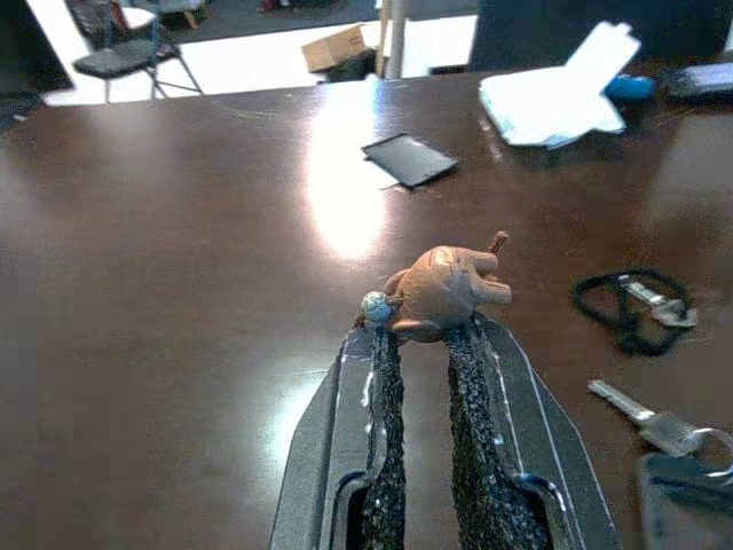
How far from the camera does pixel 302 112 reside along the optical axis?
557 millimetres

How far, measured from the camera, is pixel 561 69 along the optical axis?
0.475 metres

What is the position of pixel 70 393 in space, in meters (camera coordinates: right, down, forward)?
(-0.172, 0.069, 0.265)

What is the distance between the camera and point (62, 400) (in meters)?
0.262

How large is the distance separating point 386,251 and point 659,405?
0.189 meters

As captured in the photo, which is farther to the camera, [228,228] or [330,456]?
[228,228]

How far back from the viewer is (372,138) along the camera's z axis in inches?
19.06

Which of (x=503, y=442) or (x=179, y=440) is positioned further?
(x=179, y=440)

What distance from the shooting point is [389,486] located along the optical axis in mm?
68

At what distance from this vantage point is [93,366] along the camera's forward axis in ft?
0.917

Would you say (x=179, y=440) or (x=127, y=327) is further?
(x=127, y=327)

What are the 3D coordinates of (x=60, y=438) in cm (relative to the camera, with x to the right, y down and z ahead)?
(-16.3, 8.6, 24.2)

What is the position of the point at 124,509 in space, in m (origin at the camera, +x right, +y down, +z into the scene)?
(-0.112, 0.107, 0.209)

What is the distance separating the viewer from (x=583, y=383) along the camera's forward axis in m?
0.238

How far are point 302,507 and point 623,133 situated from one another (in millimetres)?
484

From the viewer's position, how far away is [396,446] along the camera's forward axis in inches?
2.97

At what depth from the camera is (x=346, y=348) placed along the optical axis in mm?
91

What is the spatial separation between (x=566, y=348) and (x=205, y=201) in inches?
12.83

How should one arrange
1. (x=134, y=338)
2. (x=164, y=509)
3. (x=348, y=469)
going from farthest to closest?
(x=134, y=338) → (x=164, y=509) → (x=348, y=469)

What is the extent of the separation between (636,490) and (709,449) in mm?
41

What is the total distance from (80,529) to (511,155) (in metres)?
0.413

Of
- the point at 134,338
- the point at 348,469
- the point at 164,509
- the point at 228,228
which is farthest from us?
the point at 228,228

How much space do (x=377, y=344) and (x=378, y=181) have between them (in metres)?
0.338
